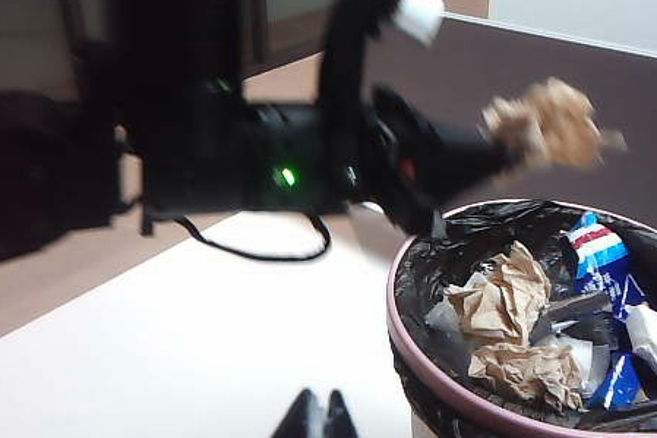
Would moving the gripper 47 centimeters in its pointing direction leave it still before the black liner at 423,306?
Answer: no
do i go right to grab the black liner at 423,306?
Answer: yes
